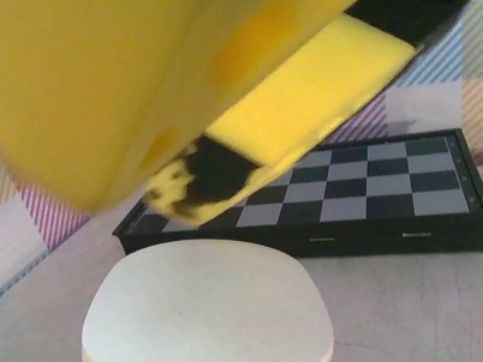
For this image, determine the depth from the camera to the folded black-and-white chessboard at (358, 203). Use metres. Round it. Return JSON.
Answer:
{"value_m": 0.44}
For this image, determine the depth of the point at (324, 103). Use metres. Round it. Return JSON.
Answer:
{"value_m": 0.11}
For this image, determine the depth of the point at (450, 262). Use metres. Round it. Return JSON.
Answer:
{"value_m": 0.41}
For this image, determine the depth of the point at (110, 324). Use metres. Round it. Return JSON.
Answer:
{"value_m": 0.07}
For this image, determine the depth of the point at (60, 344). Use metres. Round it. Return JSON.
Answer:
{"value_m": 0.41}
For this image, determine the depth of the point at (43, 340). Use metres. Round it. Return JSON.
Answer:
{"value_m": 0.42}
